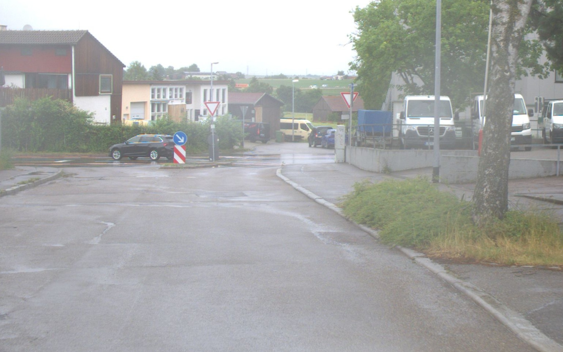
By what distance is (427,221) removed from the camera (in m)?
16.7

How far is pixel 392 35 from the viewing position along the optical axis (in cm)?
5421

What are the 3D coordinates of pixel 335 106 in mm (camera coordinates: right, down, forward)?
(2460, -3098, 56844)

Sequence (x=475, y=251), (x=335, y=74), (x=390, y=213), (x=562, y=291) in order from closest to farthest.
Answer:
1. (x=562, y=291)
2. (x=475, y=251)
3. (x=390, y=213)
4. (x=335, y=74)

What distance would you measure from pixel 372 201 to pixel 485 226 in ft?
20.2

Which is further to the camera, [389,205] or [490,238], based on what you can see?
[389,205]

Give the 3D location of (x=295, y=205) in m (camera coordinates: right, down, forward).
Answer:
(0.28, 0.59, 25.26)

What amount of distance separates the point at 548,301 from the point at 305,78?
151 feet

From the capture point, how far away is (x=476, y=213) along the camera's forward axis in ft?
52.2

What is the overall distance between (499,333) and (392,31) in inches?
1780

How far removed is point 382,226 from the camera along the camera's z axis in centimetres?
1936

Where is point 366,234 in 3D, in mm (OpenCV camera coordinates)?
(1276, 868, 18853)

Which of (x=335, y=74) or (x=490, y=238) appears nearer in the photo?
(x=490, y=238)

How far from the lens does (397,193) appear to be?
2072cm

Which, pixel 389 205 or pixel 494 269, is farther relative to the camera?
pixel 389 205

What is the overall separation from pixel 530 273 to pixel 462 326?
9.81ft

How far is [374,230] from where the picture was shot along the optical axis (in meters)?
19.5

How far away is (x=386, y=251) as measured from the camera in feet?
53.1

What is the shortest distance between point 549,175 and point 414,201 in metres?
12.6

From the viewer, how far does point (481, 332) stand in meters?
10.1

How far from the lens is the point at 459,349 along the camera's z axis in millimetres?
9163

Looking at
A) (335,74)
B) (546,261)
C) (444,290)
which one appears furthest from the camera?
(335,74)

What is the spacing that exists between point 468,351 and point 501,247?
19.1ft
